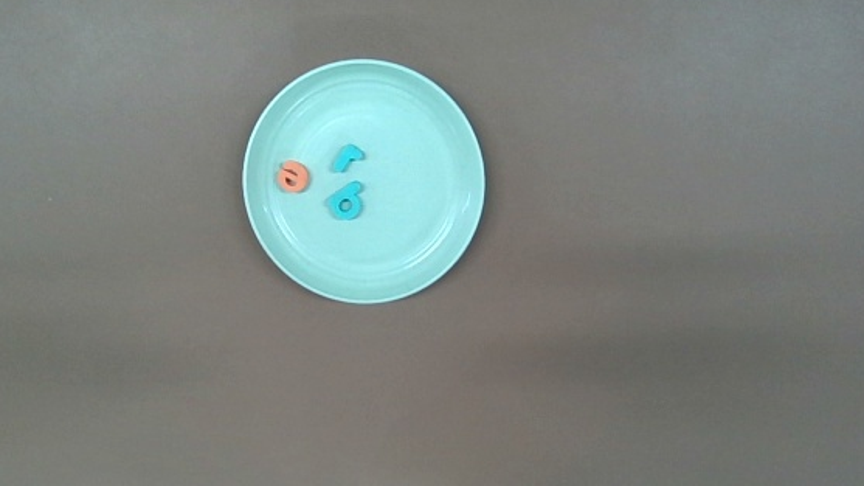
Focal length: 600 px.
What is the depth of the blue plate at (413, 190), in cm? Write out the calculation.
Actual size ≈ 19.9 cm
Edge pixels: (364, 59), (364, 302)
Size in the image = 302 - 59 = 243 px
Distance = focal length × actual size / size in the image = 600 × 19.9 / 243 = 49.1 cm
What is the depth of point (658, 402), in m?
0.56
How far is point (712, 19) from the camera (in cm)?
47.4
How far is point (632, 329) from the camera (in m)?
0.54
